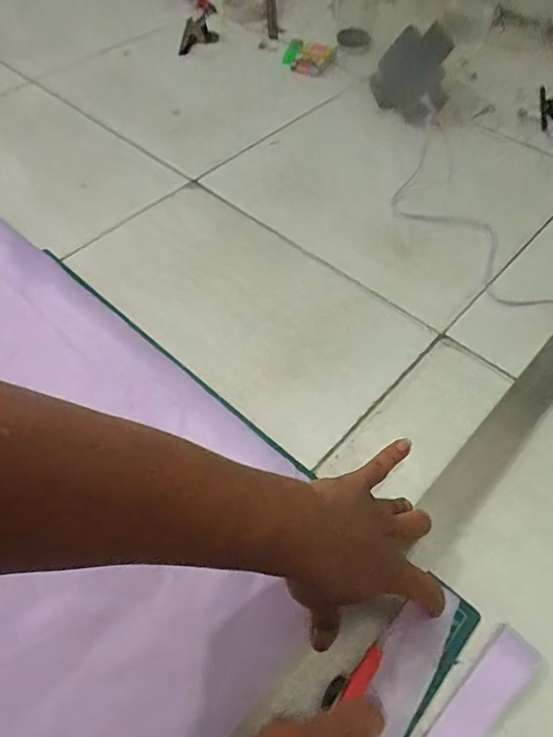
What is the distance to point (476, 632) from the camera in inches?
15.08

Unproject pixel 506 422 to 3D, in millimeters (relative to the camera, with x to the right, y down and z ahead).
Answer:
(214, 50, 474)

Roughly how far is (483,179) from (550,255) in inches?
6.08

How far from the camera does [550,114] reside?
783mm

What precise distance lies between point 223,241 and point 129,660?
46.7 cm

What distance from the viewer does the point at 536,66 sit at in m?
0.85

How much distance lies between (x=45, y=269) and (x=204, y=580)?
0.39 metres

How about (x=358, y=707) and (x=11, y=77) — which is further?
(x=11, y=77)

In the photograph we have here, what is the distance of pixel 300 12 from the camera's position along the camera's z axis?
3.416 feet

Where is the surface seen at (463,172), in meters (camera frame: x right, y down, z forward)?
(0.256, -0.269, 0.697)

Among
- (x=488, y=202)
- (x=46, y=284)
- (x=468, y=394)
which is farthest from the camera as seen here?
(x=488, y=202)

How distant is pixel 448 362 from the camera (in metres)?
0.52

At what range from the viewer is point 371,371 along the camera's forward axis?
0.52 m

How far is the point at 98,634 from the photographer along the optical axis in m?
0.37

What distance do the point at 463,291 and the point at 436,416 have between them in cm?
17.5

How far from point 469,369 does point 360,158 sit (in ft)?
1.20

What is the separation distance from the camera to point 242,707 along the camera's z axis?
0.35 metres

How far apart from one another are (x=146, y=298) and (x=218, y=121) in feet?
1.18

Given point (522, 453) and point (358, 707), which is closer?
point (358, 707)

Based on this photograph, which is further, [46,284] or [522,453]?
[46,284]

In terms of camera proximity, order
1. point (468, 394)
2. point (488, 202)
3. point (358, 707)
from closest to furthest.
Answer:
point (358, 707)
point (468, 394)
point (488, 202)

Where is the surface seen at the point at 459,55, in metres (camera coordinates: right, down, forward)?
(0.314, -0.537, 0.872)

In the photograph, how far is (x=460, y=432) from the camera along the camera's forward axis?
0.47 m
